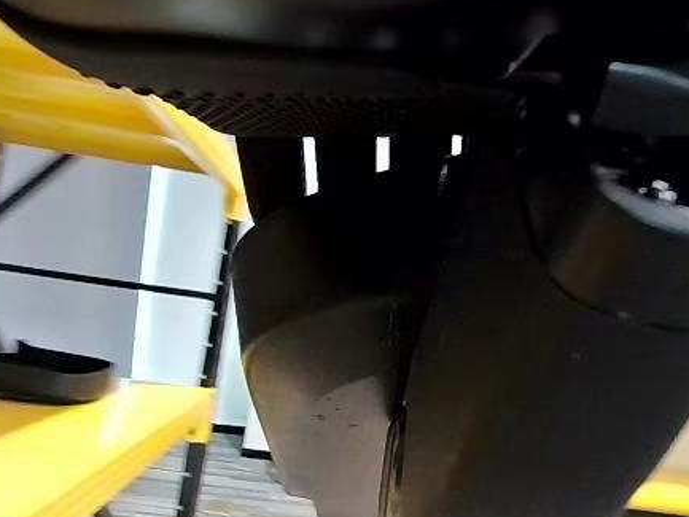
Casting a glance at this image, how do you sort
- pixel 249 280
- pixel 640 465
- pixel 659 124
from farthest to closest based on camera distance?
pixel 249 280
pixel 640 465
pixel 659 124

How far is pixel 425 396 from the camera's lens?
88 mm

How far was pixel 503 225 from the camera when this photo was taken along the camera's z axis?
66 millimetres

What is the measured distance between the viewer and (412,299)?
87 millimetres

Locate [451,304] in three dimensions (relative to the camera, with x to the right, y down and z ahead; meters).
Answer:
(0.017, 0.007, 0.077)

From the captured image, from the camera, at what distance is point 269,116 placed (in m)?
0.074

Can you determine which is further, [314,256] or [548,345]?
[314,256]

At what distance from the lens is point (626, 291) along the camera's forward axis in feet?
0.193

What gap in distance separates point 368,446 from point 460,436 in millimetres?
32

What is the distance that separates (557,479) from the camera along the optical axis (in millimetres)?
79

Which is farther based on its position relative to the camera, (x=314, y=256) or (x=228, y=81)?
(x=314, y=256)

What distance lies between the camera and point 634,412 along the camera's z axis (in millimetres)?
67

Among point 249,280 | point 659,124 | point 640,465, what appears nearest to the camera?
point 659,124

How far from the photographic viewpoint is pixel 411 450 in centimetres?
9.6

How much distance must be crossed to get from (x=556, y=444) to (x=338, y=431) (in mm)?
50

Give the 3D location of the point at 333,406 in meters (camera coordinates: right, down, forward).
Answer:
(-0.002, 0.031, 0.105)

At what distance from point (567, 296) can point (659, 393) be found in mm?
20

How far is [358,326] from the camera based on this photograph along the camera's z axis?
0.091m

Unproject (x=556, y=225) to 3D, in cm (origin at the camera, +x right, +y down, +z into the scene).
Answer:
(2.8, -0.4, 6.1)

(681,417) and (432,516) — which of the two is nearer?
(681,417)

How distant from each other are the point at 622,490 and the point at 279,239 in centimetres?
7.6

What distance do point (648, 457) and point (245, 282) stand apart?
80 mm
